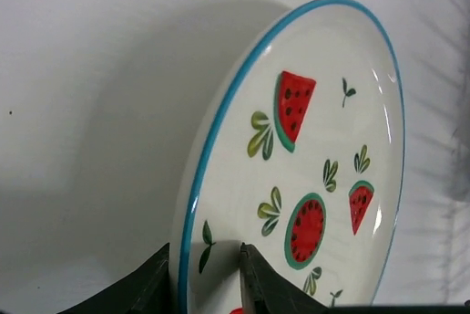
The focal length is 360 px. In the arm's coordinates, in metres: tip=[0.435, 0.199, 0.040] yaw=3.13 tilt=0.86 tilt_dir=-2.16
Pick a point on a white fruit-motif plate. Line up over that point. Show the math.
White fruit-motif plate: pixel (294, 171)
Spot straight below the gripper: (207, 252)
Error right in the picture ≈ 0.050 m
Error up in the picture ≈ 0.032 m
Picture right, in the arm's axes = (cos(yaw), sin(yaw)) = (cos(3.13), sin(3.13)) = (-1.000, 0.012)
Picture up, in the arm's axes = (-sin(yaw), cos(yaw)) = (-0.012, -1.000)
Move = error right × picture right + error up × picture up = 0.050 × (-1.000, 0.012) + 0.032 × (-0.012, -1.000) = (-0.050, -0.031) m
Goal = tip + move = (0.435, 0.199) + (-0.050, -0.031) = (0.385, 0.168) m
Distance to move = √((-0.050)² + (-0.031)²) = 0.059 m
Lined up already (within 0.02 m)? 0.059 ≥ 0.02, so no
